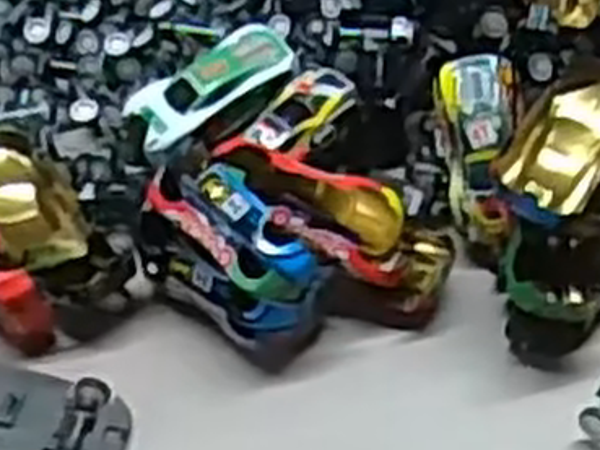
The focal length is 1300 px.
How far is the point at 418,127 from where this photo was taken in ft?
1.467

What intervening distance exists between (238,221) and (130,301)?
0.051 m

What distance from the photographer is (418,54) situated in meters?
0.448

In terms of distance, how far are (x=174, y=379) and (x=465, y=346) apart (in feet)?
0.291

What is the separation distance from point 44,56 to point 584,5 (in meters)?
0.194

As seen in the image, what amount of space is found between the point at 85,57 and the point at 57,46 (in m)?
0.011

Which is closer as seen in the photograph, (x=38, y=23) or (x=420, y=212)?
(x=420, y=212)

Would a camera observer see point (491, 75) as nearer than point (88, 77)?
Yes

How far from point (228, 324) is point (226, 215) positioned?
3.3 cm

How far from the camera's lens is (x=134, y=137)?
44.7 cm

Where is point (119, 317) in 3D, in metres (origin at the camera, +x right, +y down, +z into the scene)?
(-0.056, 0.029, 0.412)

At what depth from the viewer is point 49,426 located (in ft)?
1.222

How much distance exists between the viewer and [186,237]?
1.292 feet

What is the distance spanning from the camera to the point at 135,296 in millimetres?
412

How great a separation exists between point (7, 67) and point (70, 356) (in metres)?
0.130

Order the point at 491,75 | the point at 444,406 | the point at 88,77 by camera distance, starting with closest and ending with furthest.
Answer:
the point at 444,406, the point at 491,75, the point at 88,77

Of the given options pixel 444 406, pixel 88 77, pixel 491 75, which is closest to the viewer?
pixel 444 406

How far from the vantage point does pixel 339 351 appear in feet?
1.303

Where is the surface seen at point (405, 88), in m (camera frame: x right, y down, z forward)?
(0.037, -0.047, 0.448)

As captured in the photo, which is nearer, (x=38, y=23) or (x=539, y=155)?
(x=539, y=155)

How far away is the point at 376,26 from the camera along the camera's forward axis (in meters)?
0.448

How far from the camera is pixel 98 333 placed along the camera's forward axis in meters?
0.409

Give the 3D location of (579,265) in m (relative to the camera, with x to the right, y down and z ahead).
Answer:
(0.086, 0.012, 0.391)
